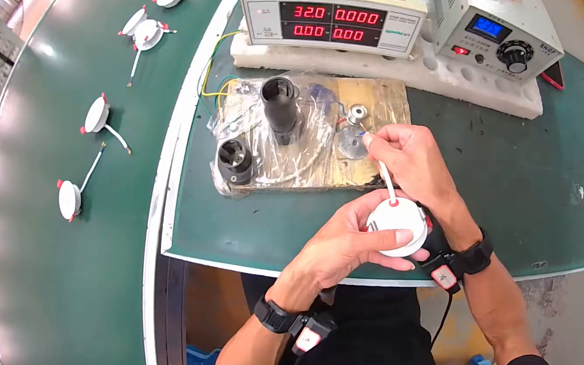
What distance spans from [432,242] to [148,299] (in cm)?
44.5

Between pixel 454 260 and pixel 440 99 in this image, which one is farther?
pixel 440 99

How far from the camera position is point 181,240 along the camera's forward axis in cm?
36.4

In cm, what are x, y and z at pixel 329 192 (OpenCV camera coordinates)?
(5.0, 1.3, 35.6)

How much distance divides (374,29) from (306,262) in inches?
11.09

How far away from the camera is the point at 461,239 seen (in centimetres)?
25.9

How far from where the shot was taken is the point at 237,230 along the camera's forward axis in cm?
35.7

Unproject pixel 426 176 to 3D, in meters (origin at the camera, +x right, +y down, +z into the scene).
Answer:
(0.141, -0.006, 0.258)

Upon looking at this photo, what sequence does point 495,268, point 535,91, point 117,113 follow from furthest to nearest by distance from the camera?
point 117,113, point 535,91, point 495,268

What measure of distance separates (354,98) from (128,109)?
0.433 metres

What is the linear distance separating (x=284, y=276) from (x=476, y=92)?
389 mm

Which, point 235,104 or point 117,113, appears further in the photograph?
point 117,113

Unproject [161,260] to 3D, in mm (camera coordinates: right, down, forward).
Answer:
(-218, 125, 390)

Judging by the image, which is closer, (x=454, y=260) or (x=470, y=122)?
(x=454, y=260)

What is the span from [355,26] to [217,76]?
24.1 centimetres

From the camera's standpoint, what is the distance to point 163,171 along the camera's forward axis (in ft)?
1.323

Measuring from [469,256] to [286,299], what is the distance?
0.725ft

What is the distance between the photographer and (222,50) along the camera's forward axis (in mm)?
419

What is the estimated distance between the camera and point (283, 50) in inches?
14.12

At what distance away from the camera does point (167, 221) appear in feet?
1.223

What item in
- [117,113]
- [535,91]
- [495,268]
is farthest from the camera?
[117,113]

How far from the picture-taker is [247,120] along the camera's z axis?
13.85 inches

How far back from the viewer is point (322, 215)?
352 millimetres
